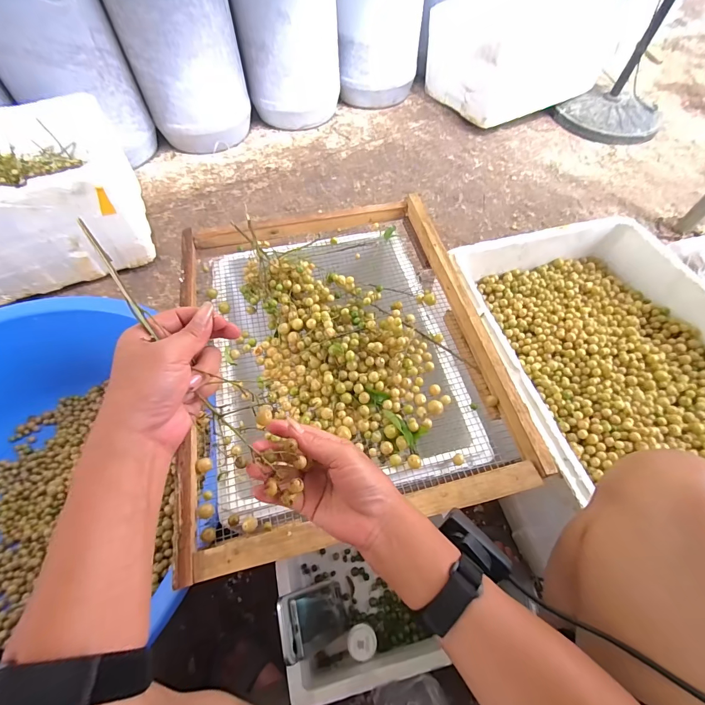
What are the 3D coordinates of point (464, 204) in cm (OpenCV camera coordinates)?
(41.0, -54.0, 130.9)

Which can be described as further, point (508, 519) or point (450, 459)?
point (508, 519)

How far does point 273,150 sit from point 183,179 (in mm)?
367

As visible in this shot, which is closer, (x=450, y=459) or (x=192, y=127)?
(x=450, y=459)

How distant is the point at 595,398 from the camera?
0.625 m

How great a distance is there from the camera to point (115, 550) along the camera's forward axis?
218 millimetres

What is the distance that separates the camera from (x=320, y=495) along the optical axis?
354 mm

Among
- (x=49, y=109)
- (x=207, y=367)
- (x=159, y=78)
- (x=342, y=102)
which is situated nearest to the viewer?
(x=207, y=367)

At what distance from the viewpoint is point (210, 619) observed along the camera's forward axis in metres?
0.673

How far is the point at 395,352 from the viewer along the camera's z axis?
554 millimetres

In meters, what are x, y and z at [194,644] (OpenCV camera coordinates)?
(-0.279, 0.515, 0.633)

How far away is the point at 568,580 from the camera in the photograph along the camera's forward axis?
38.0cm

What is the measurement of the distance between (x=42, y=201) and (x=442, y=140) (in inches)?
55.16

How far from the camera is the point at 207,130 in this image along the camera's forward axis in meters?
1.319

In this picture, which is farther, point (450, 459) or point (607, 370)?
point (607, 370)

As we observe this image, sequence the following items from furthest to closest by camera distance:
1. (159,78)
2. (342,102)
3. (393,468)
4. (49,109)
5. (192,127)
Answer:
(342,102) → (192,127) → (159,78) → (49,109) → (393,468)

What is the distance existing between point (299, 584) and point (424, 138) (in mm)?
1618

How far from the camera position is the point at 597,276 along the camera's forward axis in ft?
2.637

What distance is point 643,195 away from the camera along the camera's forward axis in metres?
1.330

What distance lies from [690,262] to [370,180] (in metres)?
0.992

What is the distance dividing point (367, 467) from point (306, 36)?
1531 millimetres

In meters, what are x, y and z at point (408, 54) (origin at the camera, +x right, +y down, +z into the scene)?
(0.232, -1.236, 1.486)

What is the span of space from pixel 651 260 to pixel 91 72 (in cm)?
155.0
